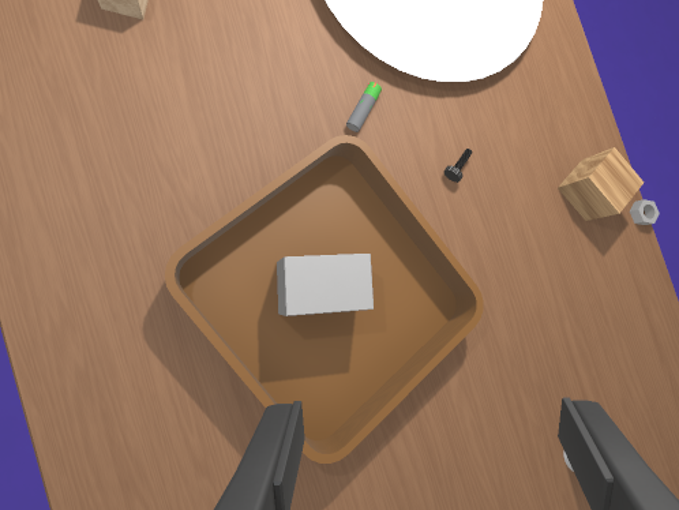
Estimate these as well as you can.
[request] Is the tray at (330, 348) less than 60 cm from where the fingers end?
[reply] yep
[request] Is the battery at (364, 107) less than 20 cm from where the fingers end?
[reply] nope
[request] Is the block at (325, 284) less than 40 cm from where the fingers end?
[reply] yep
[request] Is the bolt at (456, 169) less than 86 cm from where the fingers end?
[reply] yep
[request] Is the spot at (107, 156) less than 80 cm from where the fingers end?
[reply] yep
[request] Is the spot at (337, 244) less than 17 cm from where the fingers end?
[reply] nope
